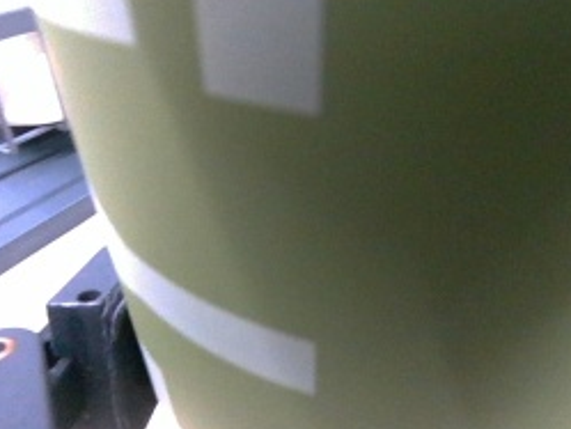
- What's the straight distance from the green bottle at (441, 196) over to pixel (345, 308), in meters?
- Approx. 0.014 m.
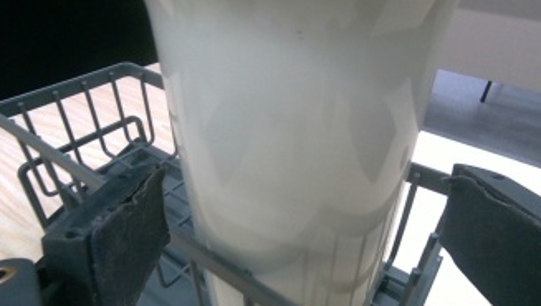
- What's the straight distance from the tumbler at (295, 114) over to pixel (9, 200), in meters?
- Approx. 0.303 m.
